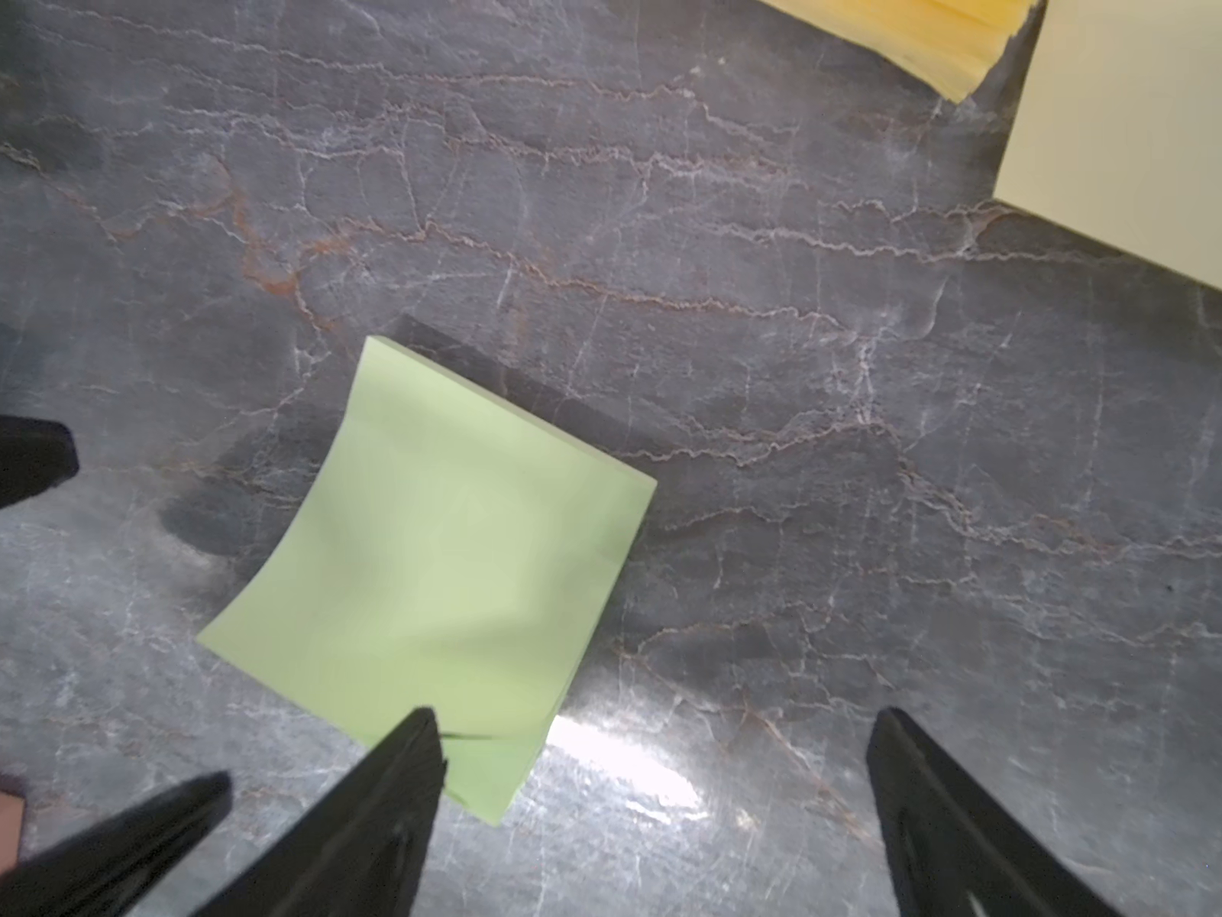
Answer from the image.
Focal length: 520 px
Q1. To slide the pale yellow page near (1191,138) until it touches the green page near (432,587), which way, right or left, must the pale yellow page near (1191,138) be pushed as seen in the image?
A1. left

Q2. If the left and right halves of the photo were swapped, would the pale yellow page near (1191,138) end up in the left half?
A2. yes

